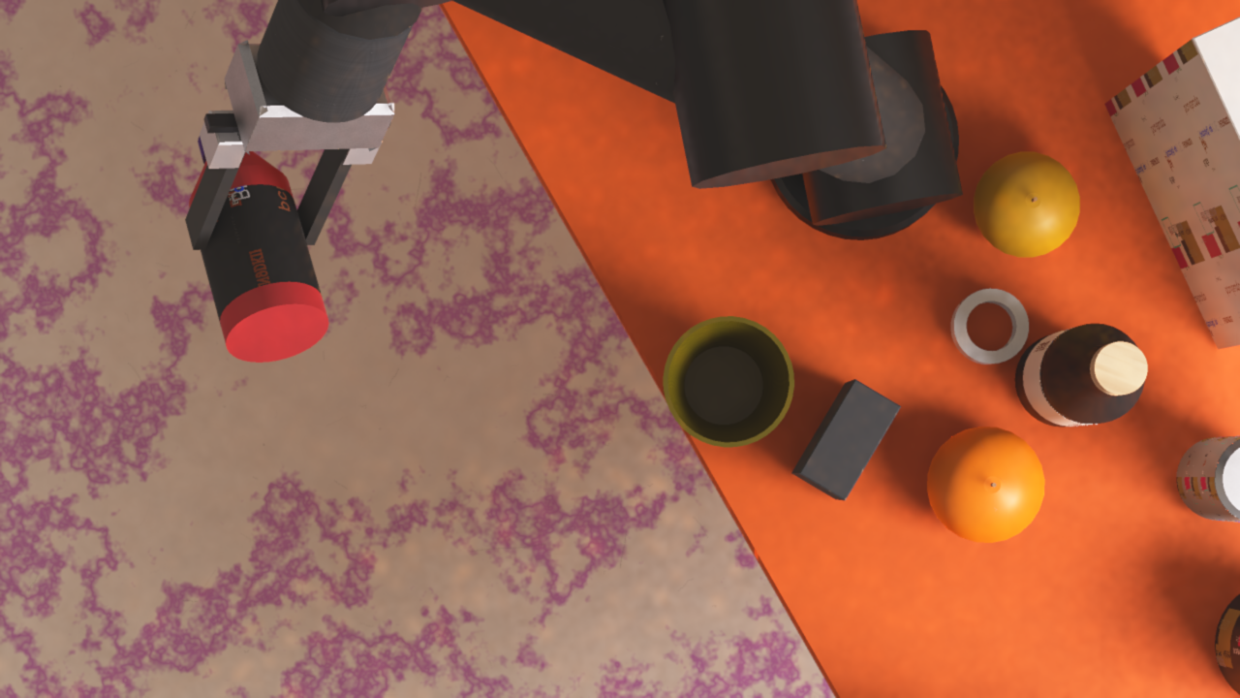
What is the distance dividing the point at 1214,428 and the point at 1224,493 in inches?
5.55

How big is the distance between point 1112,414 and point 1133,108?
0.670 feet

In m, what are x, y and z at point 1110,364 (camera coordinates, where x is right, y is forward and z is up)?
(0.278, 1.738, -0.009)

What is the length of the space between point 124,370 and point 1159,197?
1.239 m

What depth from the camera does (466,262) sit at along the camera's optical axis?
2.878 metres

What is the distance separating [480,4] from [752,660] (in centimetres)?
145.7

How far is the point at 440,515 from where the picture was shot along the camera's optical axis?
9.410 ft

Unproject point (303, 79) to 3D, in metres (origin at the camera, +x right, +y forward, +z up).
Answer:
(-0.165, 1.603, 0.141)

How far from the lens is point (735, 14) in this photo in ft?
4.601

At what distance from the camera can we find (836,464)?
1880 mm

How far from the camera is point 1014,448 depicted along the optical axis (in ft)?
6.263

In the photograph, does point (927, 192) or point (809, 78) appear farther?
point (927, 192)

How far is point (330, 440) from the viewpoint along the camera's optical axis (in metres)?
2.871

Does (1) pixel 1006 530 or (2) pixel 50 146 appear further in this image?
(2) pixel 50 146

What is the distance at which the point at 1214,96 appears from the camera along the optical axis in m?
1.685

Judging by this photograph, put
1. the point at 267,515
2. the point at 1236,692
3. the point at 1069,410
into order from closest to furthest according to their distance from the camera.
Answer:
the point at 1069,410
the point at 1236,692
the point at 267,515

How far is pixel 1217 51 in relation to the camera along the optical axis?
5.490 feet

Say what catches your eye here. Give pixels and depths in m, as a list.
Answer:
- bottle [1081, 376]: 1.784 m
